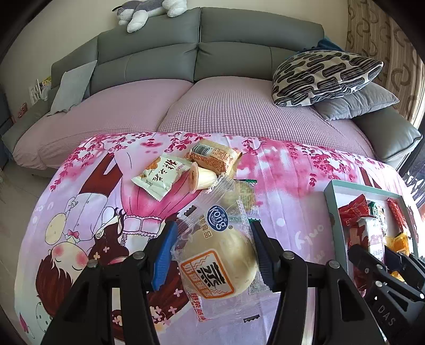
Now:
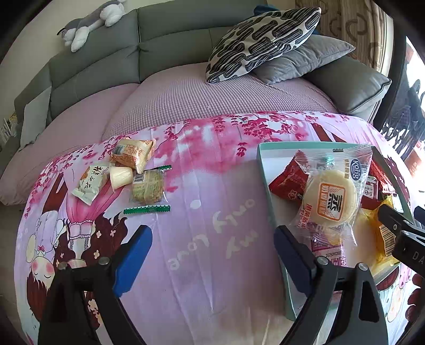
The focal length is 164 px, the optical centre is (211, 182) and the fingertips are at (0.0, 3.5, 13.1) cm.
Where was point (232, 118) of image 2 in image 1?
[302, 148]
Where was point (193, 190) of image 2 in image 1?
[277, 209]
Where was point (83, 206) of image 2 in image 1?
[147, 199]
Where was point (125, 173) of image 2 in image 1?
[210, 177]
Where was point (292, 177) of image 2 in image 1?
[354, 209]
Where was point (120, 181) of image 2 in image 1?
[204, 184]
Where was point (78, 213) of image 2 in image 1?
[140, 206]
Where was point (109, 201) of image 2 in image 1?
[183, 201]
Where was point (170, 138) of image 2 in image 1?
[250, 153]
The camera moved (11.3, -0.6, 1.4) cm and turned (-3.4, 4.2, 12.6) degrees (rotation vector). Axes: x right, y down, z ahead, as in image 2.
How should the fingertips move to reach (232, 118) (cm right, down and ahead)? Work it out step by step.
Match in image 1: (302, 148)
Lens distortion: too large to triangulate
Depth ~ 31.1 cm
Right of the camera ~ 4.2 cm
Down from the camera ~ -13.0 cm
From the fingertips = (right, down, depth) - fingertips = (4.2, -13.0, 31.1) - (0.0, 3.5, 13.1) = (4.2, -16.5, 18.0) cm
Would the fingertips close on that exact spot? no
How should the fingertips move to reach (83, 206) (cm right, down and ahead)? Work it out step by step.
Match in image 1: (147, 199)
Lens distortion: too large to triangulate
Depth ~ 21.6 cm
Right of the camera ~ -22.2 cm
Down from the camera ~ 4.1 cm
From the fingertips = (right, down, depth) - fingertips = (-22.2, 4.1, 21.6) - (0.0, 3.5, 13.1) = (-22.2, 0.6, 8.5) cm
Would the fingertips close on that exact spot? no
